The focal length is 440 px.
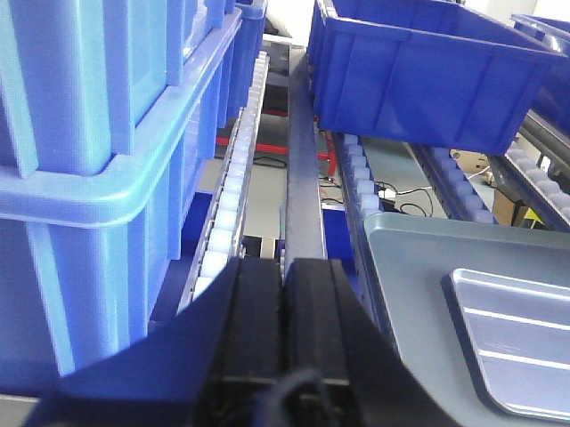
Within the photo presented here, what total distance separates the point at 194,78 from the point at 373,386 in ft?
0.980

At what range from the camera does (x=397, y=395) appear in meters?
0.068

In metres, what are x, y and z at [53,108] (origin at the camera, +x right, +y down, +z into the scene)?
(-0.090, -0.035, 0.181)

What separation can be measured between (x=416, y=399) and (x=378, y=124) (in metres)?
0.644

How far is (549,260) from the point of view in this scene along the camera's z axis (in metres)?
0.475

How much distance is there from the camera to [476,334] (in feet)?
1.198

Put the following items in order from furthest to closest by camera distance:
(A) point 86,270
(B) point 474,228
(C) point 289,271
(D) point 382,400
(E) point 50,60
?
(B) point 474,228
(A) point 86,270
(E) point 50,60
(C) point 289,271
(D) point 382,400

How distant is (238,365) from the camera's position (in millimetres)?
76

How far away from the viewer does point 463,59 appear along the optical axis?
0.615 meters

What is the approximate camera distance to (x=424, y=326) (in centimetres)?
36.5

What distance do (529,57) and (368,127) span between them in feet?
0.773

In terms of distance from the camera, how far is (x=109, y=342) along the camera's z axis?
25.3 cm

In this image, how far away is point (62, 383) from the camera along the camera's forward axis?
0.201 feet

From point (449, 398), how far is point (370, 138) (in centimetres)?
46.9

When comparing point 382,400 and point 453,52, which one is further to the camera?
point 453,52

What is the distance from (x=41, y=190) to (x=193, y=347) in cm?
13.9

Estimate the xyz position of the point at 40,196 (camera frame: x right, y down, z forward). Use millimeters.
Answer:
(-96, 1, 182)

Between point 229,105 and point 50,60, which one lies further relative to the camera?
point 229,105

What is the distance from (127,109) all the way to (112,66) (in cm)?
2.2

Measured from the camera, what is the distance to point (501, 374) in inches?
13.09

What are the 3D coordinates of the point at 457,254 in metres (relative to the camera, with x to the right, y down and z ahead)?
(0.190, 0.064, 0.458)

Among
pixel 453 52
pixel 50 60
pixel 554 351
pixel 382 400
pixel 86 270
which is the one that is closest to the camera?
pixel 382 400

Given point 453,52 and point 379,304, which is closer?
point 379,304
